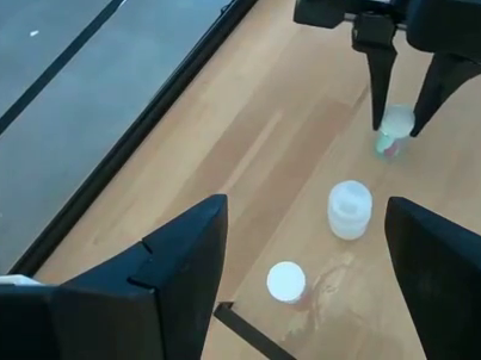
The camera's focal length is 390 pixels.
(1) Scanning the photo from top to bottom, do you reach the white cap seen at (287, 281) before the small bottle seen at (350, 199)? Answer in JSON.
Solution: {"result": "no"}
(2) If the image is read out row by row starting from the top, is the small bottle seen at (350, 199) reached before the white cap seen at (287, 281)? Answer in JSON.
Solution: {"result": "yes"}
